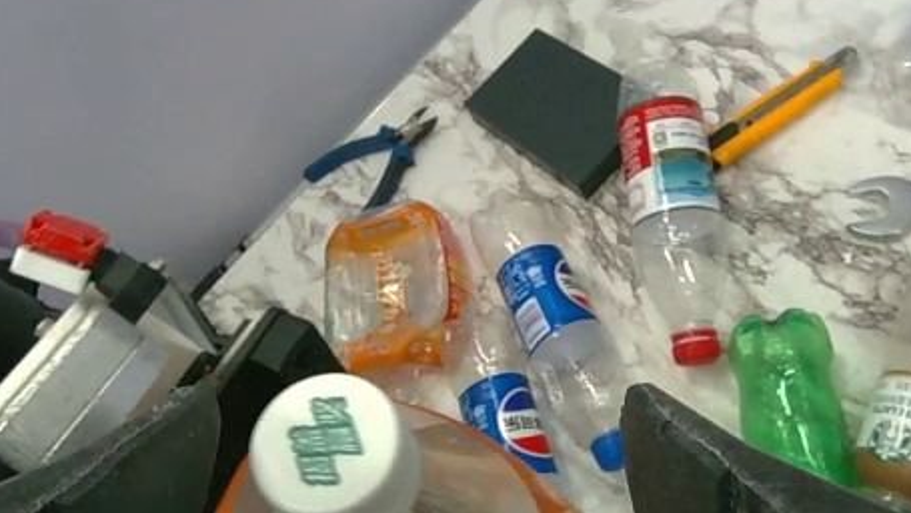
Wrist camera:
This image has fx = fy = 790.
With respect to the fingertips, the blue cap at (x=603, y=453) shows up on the right side of the frame.
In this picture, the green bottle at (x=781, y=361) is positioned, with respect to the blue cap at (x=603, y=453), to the right.
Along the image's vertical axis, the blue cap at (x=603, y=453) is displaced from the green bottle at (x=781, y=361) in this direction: down.
